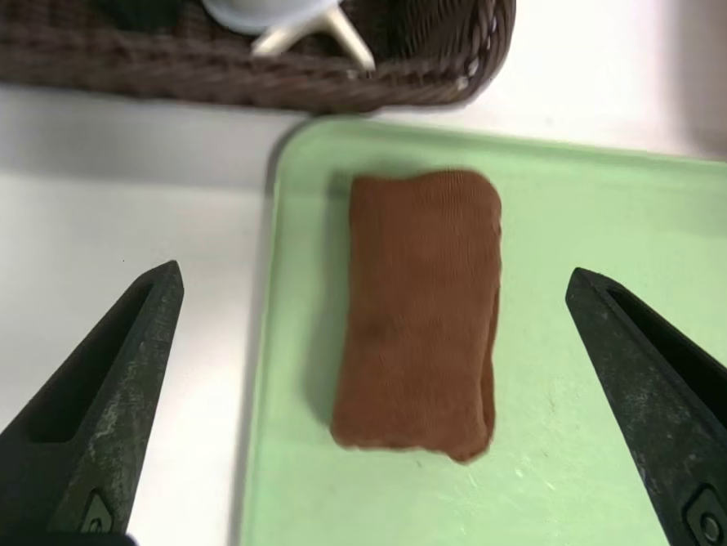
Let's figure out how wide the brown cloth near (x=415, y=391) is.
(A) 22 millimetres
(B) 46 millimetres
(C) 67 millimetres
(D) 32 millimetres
C
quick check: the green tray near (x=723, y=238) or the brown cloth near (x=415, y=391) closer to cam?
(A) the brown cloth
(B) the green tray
A
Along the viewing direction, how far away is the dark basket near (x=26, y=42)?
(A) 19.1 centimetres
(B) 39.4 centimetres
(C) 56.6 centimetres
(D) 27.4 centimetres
A
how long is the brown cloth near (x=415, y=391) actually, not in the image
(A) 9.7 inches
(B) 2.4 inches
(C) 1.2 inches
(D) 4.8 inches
D
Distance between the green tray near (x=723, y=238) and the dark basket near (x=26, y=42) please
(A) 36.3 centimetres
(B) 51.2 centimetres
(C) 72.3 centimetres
A
